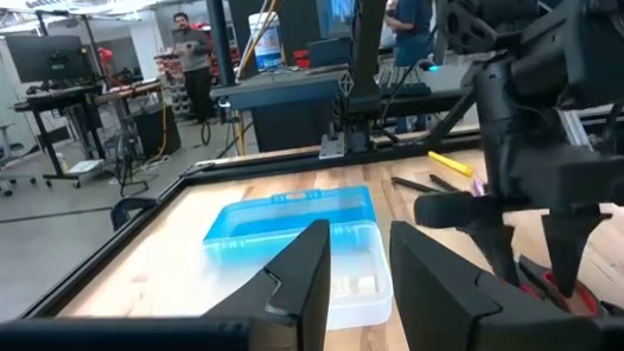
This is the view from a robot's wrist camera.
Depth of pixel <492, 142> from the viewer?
~28.7 centimetres.
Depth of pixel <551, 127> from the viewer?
~27.2 centimetres.
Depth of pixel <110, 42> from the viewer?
~430.5 centimetres.
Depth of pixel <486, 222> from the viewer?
~28.4 centimetres.
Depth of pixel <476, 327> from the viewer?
~5.6 centimetres.
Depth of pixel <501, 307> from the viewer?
~5.9 centimetres.
